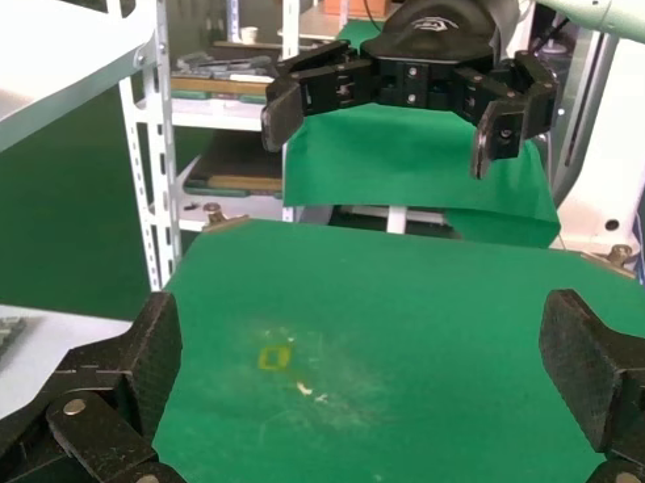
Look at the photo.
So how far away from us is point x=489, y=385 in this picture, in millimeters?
About 560 mm.
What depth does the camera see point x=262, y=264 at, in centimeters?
About 71.1 cm.
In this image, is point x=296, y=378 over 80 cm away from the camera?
No.
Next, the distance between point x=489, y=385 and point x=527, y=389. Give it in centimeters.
About 3.8 cm.
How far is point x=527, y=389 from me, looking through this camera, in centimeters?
About 55.9 cm.
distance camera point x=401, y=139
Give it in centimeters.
About 129.8 cm.
